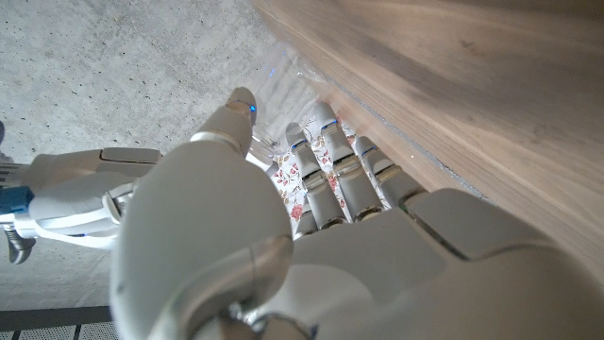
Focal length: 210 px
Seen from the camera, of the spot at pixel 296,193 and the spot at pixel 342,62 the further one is the spot at pixel 296,193.
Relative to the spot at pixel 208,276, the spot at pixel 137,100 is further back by 59.1 centimetres.
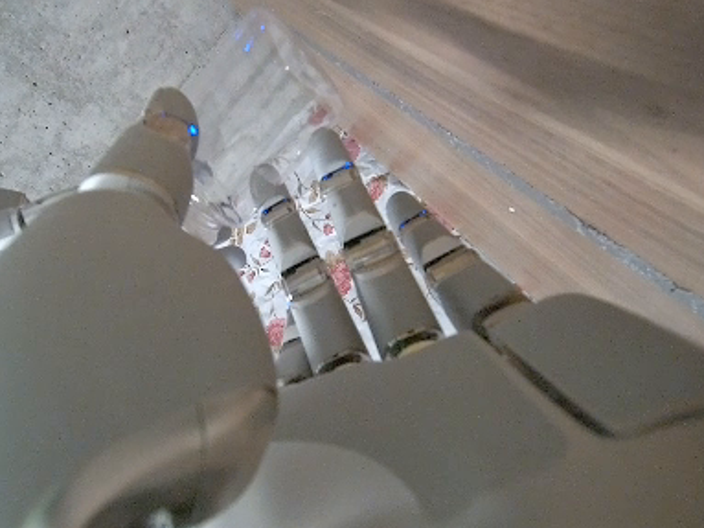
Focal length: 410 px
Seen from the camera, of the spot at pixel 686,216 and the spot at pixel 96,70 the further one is the spot at pixel 96,70.
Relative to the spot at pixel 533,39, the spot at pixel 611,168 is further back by 2.7 centimetres.
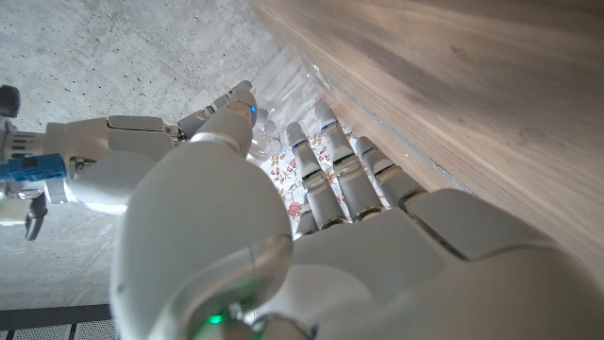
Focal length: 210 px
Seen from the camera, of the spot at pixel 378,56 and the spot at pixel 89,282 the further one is the spot at pixel 89,282.
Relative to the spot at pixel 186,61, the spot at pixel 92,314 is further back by 46.1 centimetres.
